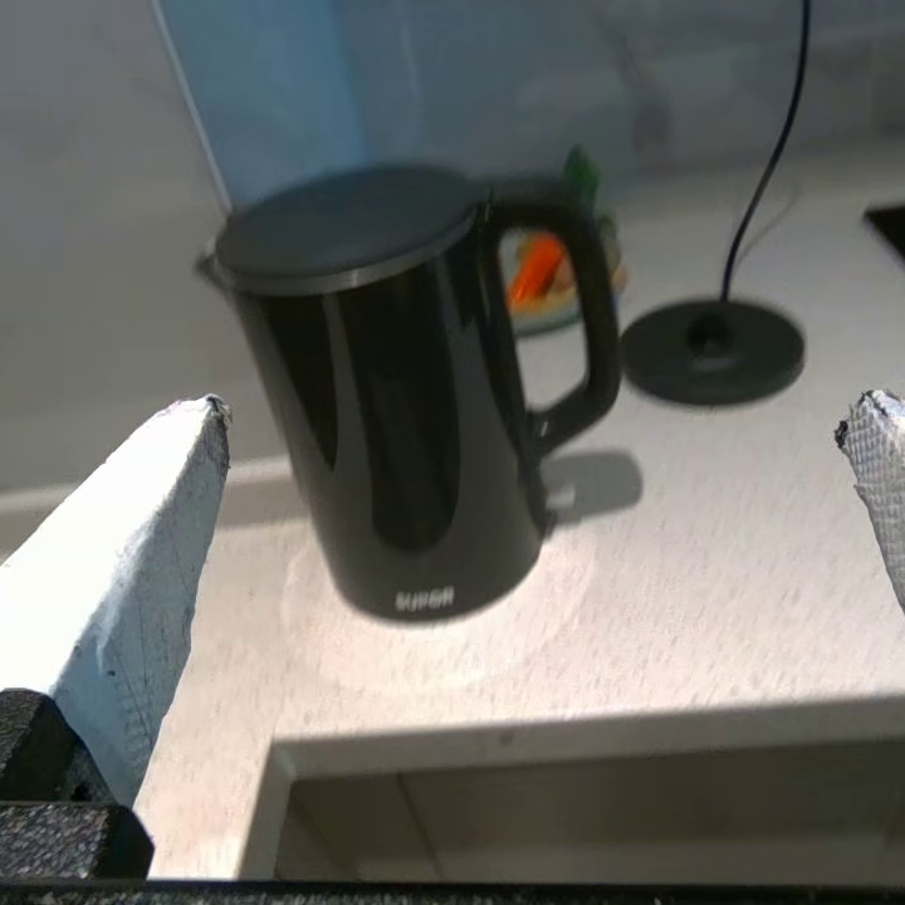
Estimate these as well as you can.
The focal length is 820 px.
What's the kettle's width? (in centimeters) 18.5 cm wide.
